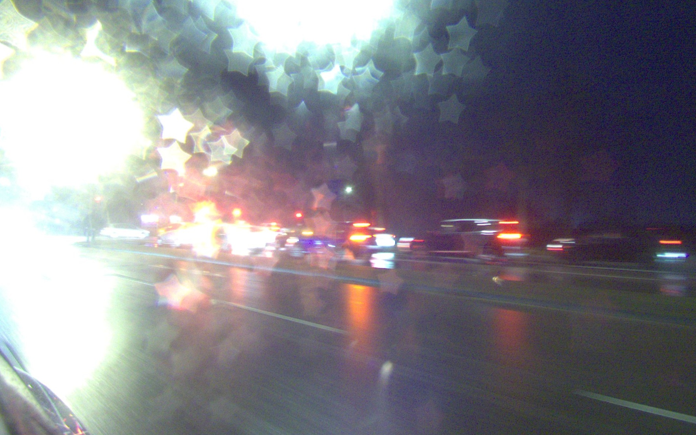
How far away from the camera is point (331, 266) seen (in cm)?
1144

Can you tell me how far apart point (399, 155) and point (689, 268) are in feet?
56.5

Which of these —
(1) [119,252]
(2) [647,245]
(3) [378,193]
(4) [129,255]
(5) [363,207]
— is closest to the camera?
(2) [647,245]

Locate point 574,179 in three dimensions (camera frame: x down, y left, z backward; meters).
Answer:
(-2.78, -17.03, -28.02)

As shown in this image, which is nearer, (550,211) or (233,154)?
(550,211)

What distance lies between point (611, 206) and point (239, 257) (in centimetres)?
2681

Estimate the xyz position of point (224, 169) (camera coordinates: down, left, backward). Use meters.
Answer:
(-5.32, 14.07, -41.79)

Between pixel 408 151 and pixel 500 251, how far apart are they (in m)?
17.3

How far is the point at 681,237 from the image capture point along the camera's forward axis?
12.9m

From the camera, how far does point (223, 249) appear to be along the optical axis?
59.8ft

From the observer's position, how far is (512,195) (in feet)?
250

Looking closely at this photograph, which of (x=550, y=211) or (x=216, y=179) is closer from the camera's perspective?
(x=550, y=211)

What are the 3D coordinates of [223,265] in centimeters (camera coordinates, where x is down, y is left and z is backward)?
(168, 455, -1337)

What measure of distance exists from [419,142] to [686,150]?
55.4 feet

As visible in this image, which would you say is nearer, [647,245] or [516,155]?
[647,245]

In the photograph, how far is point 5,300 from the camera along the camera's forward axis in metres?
7.24

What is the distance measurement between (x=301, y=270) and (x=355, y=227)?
3.84m

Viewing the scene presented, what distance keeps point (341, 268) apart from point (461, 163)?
1201 inches

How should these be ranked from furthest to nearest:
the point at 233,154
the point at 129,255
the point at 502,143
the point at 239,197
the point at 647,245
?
the point at 239,197 > the point at 233,154 > the point at 502,143 > the point at 129,255 > the point at 647,245

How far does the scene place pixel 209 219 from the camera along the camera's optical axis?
51.8 m

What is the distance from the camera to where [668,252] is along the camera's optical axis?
1309 centimetres

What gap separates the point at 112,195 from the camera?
2503 inches

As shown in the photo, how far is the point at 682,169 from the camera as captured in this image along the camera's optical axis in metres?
23.8
